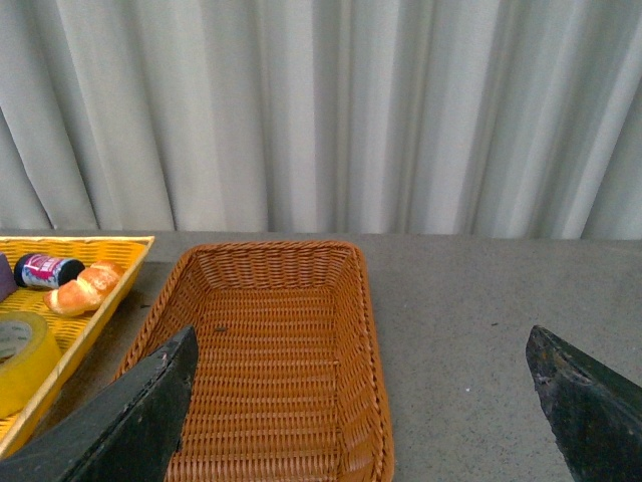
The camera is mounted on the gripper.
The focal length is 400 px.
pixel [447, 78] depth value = 0.61m.
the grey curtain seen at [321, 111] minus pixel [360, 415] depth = 0.28m.
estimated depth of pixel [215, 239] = 0.71m.
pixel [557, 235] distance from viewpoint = 0.73m.
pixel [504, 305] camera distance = 0.55m.
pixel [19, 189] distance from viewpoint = 0.69m.
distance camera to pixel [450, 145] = 0.65m.
